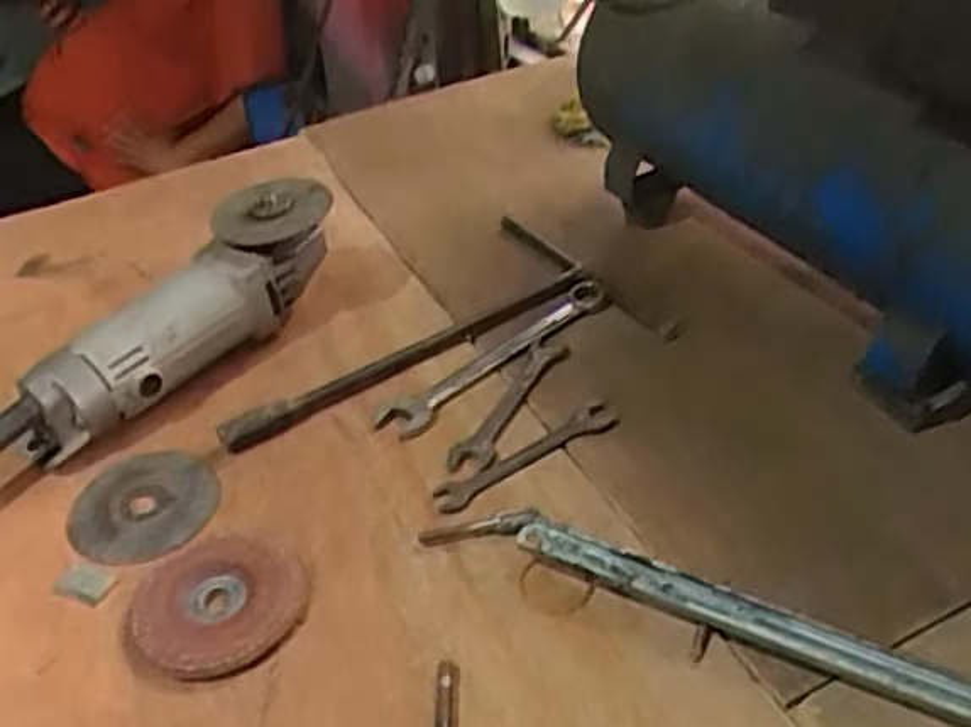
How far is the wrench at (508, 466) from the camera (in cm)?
57.7
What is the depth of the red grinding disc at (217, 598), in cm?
50.3
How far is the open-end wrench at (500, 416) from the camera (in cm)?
61.1
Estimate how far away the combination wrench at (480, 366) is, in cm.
64.9
